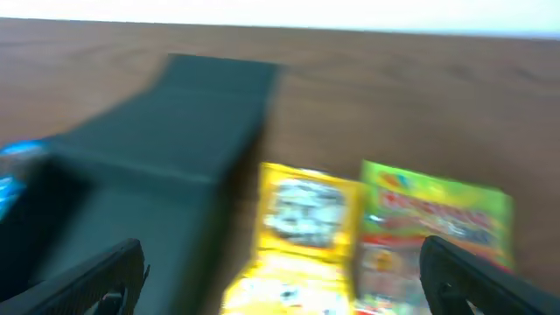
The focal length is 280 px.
Q: what's the gap in depth from the point at (x=392, y=288) to the point at (x=289, y=134)
Reply in plain English.
A: The point at (x=289, y=134) sits 104 mm further back.
Q: what's the gap in depth from the point at (x=103, y=168) to the point at (x=311, y=152)
Reply in plain English.
A: The point at (x=311, y=152) sits 78 mm further back.
Q: what's the gap in depth from the point at (x=55, y=165) to the point at (x=192, y=62)
Reply in plain English.
A: The point at (x=192, y=62) sits 146 mm further back.
